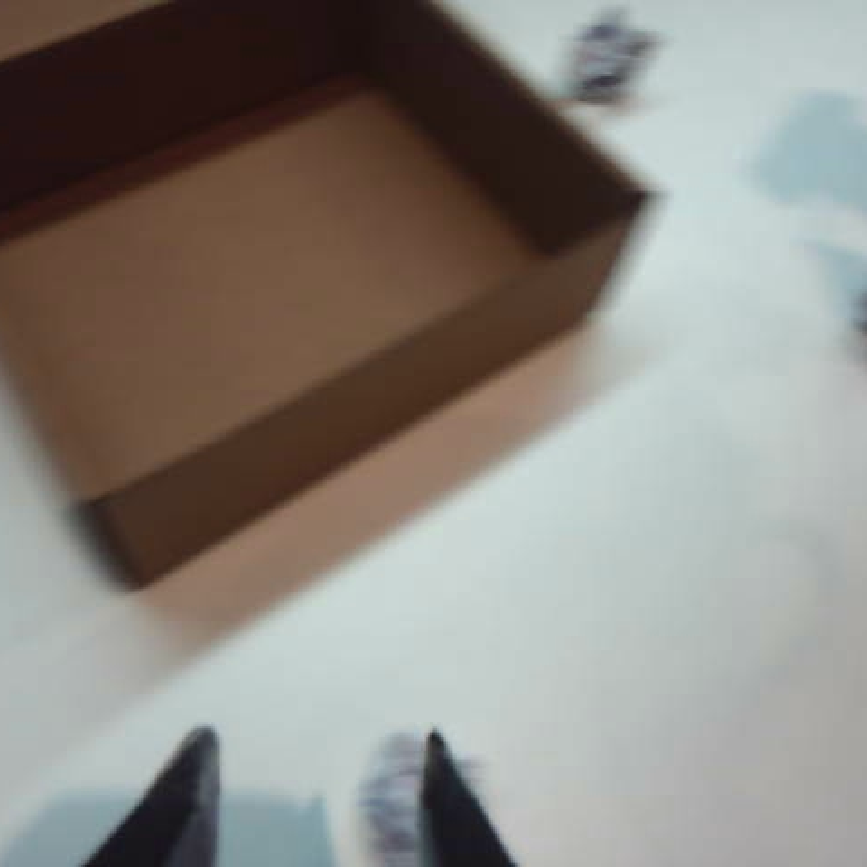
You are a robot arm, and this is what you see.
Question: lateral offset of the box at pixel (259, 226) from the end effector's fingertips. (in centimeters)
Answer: Left 5.3 centimeters.

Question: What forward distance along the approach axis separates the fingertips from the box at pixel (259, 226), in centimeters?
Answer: 28.1 centimeters.

